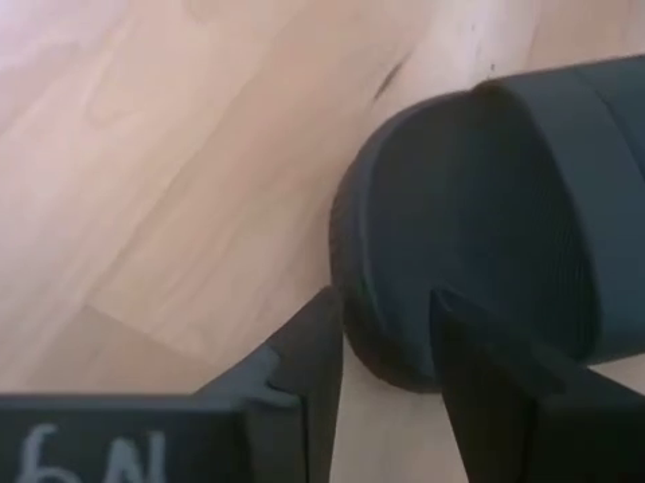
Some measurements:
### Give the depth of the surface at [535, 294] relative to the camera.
0.111 meters

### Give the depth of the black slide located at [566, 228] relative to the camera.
0.106 meters

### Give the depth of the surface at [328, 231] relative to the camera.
0.139 meters

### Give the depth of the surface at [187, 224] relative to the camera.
0.128 meters

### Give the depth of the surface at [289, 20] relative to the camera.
0.163 meters

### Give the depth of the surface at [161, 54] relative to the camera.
0.144 meters

